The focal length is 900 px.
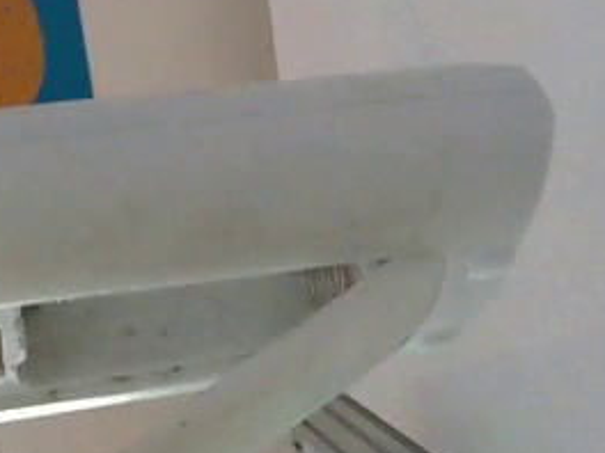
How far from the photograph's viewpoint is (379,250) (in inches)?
4.21

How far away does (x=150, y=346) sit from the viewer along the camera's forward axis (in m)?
0.11

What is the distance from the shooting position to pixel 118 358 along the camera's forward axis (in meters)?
0.11

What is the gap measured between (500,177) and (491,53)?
1.092 ft

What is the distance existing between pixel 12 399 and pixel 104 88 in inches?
22.99

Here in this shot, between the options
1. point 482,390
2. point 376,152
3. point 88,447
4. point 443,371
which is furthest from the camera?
point 88,447

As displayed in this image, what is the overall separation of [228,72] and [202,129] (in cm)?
62.1

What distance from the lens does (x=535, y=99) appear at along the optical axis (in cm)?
10.9

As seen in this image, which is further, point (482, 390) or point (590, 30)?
point (482, 390)

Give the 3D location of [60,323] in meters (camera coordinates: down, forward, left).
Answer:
(0.011, 0.103, 0.028)

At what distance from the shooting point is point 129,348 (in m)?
0.11

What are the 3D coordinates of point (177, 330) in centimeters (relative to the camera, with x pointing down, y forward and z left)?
(1.3, 11.0, 1.5)

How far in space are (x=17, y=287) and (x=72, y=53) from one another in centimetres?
59.4

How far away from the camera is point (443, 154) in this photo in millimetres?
104

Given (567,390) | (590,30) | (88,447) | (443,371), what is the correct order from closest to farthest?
(590,30) → (567,390) → (443,371) → (88,447)

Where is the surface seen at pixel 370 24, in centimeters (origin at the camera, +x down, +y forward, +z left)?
(-11.7, 52.4, -3.8)

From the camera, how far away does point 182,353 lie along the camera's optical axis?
0.366 ft

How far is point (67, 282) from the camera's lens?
3.64 inches

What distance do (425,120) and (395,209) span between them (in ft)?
0.04

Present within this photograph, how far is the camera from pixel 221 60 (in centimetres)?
70.1

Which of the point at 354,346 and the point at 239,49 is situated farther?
the point at 239,49

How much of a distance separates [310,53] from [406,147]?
1.699 feet

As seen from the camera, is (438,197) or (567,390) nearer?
(438,197)
